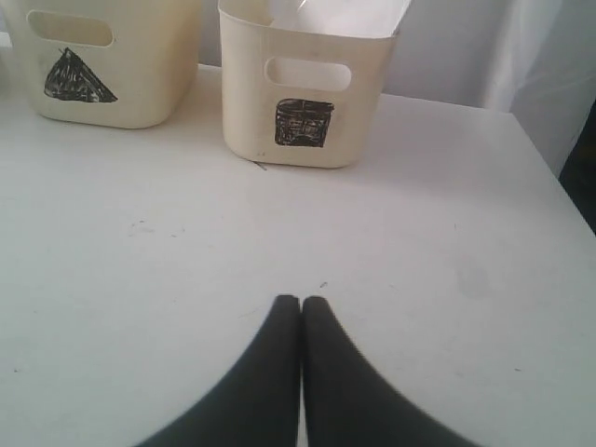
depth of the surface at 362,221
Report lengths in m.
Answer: 0.439 metres
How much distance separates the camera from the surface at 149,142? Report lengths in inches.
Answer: 20.3 inches
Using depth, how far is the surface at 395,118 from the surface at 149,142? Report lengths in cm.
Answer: 33.8 centimetres
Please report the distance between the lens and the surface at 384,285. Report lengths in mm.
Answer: 370 millimetres
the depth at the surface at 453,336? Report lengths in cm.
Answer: 33.5 centimetres
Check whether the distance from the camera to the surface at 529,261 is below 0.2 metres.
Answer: no
